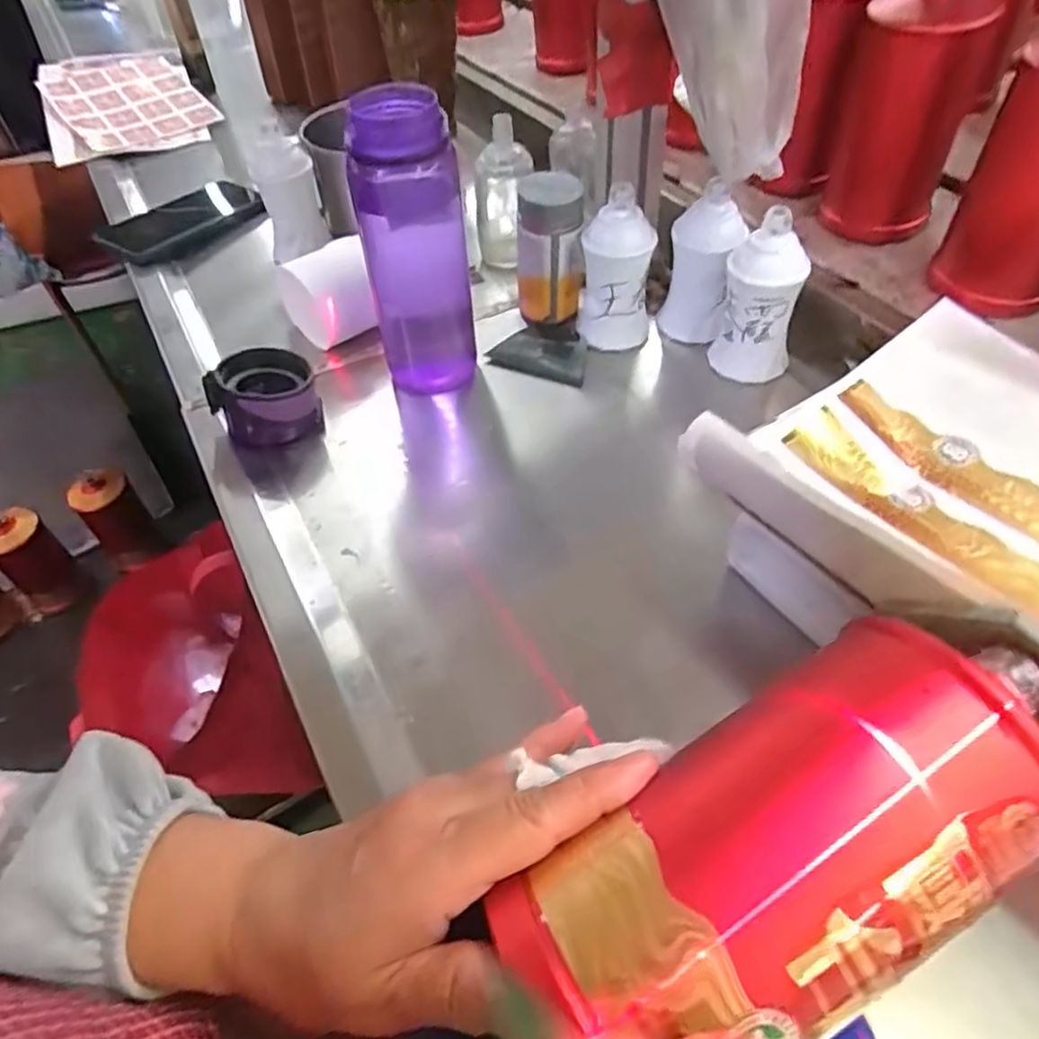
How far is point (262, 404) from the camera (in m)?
0.490
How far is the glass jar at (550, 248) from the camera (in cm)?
57.7
